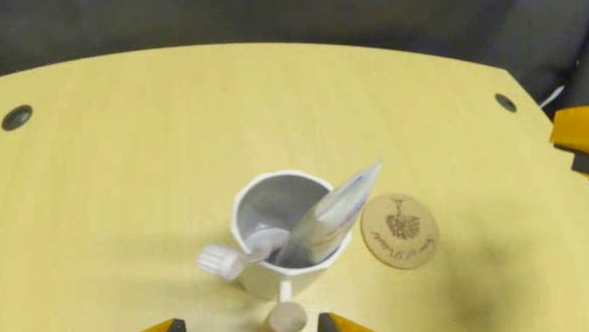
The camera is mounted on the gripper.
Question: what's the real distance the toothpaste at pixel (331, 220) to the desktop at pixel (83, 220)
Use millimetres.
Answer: My estimate is 286 millimetres.

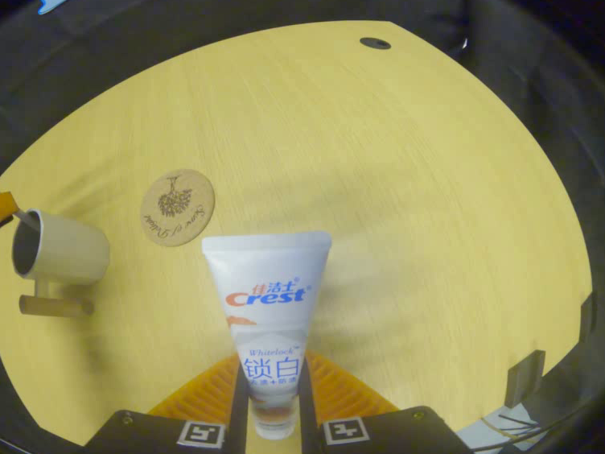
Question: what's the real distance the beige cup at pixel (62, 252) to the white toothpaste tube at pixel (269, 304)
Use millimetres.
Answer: My estimate is 236 millimetres.

